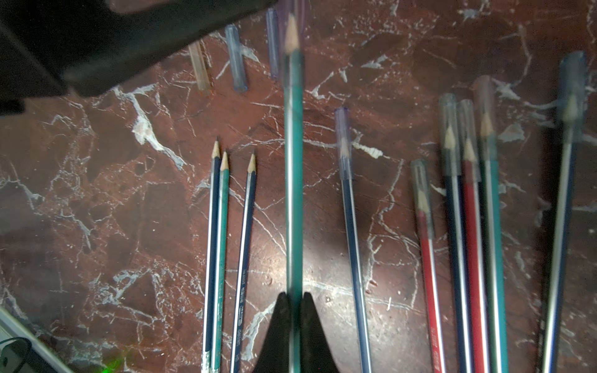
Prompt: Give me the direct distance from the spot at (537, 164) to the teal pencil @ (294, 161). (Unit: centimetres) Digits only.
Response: 15.0

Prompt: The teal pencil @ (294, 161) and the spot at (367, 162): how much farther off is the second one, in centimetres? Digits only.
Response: 6.0

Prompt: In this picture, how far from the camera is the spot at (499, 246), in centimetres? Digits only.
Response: 12.4

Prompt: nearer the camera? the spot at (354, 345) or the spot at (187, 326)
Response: spot at (354, 345)

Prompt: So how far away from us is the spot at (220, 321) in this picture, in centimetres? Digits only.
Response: 17.2

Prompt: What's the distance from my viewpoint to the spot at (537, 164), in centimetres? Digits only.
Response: 12.5

